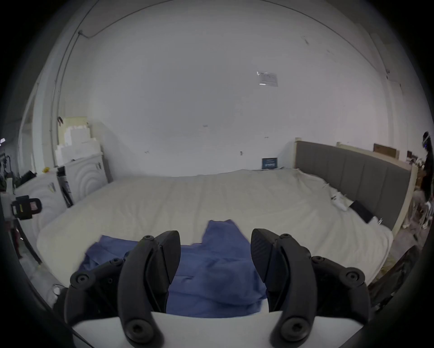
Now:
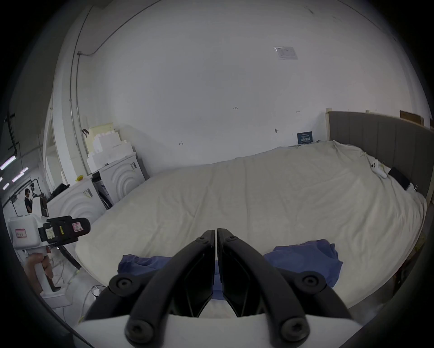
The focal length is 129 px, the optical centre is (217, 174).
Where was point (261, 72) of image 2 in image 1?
[239, 95]
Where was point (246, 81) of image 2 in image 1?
[222, 101]
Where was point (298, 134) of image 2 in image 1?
[263, 159]
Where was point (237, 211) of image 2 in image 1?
[185, 232]
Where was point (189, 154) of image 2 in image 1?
[154, 164]
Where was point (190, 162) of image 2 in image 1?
[153, 172]
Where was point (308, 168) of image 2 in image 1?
[264, 195]
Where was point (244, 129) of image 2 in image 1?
[210, 148]
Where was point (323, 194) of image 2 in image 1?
[273, 224]
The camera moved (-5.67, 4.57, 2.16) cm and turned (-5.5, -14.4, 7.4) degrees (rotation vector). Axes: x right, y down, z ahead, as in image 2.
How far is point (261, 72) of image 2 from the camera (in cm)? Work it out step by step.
Match in image 1: (239, 95)
Lens distortion: too large to triangulate
Estimated depth ~ 91.8 cm
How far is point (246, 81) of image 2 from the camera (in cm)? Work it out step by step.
Match in image 1: (222, 101)
Lens distortion: too large to triangulate
Estimated depth ~ 98.2 cm
